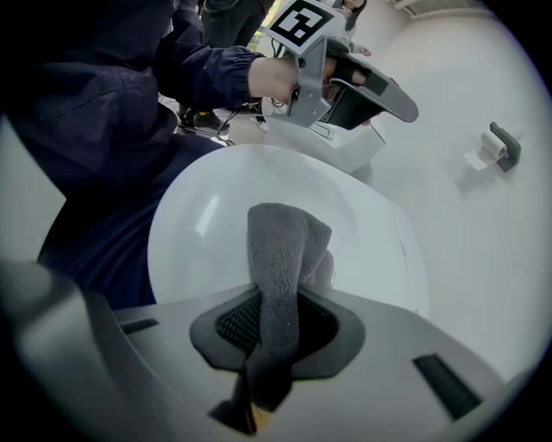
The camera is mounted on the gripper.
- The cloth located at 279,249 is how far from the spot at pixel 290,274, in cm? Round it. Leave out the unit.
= 2
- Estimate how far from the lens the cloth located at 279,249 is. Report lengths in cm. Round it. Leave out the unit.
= 10
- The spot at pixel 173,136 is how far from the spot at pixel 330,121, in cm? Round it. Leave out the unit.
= 34
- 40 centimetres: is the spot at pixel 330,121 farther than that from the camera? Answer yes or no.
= no
